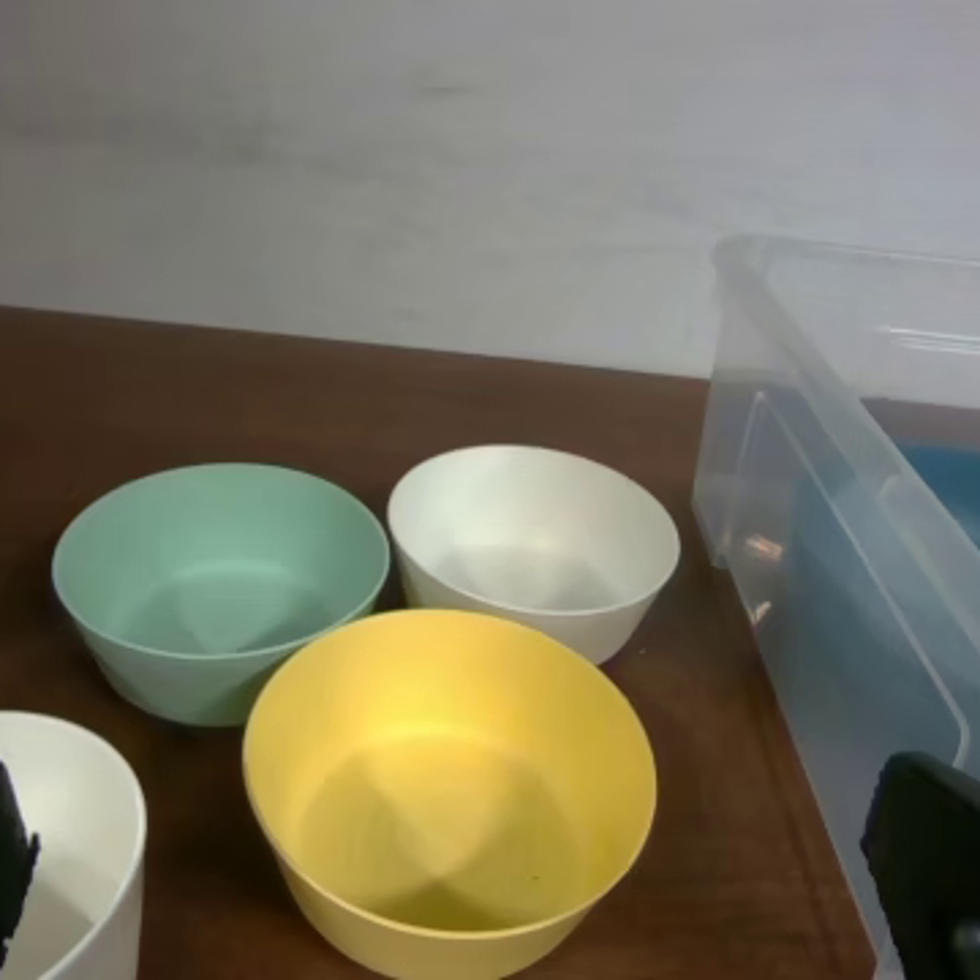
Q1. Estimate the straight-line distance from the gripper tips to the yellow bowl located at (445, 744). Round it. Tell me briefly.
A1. 0.22 m, roughly.

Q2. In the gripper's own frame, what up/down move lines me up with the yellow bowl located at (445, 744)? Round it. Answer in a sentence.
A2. Shift 0.14 m down.

